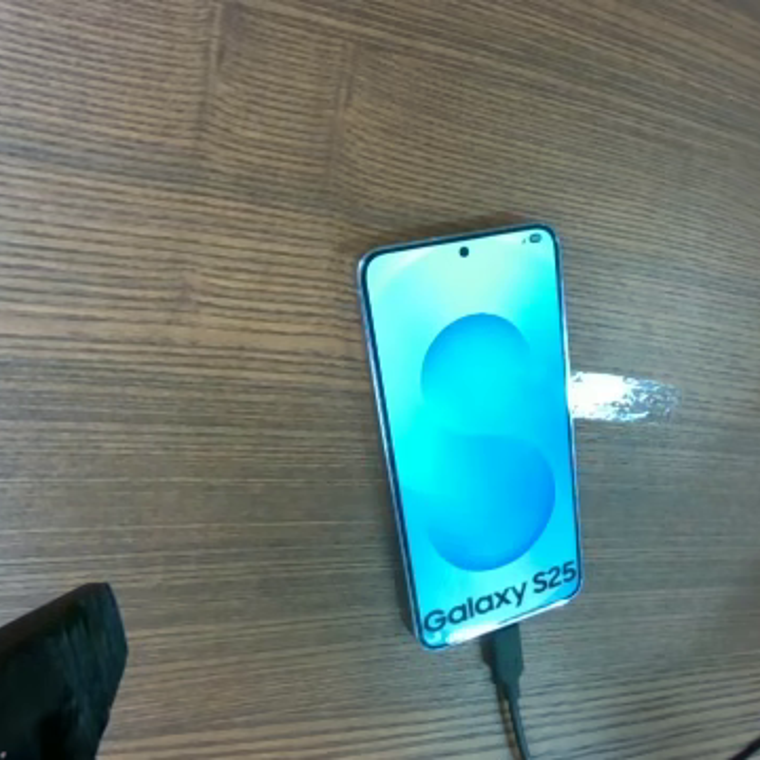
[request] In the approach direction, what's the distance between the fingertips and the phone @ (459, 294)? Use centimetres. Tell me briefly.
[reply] 14.0 centimetres or so.
